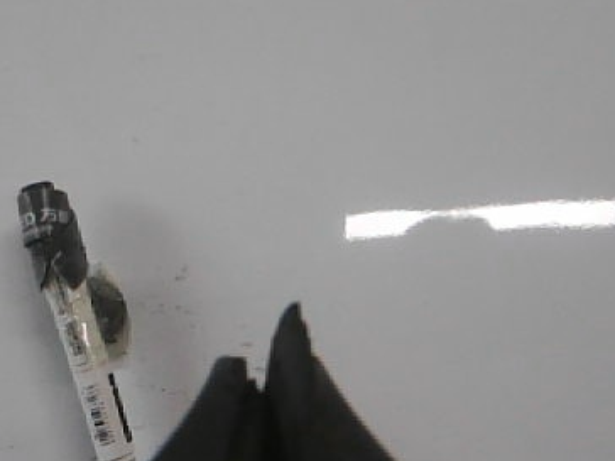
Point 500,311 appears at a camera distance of 35 cm.
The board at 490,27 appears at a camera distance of 35 cm.
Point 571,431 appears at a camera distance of 35 cm.
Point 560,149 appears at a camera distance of 35 cm.
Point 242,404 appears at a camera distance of 10 cm.
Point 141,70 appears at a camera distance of 35 cm.
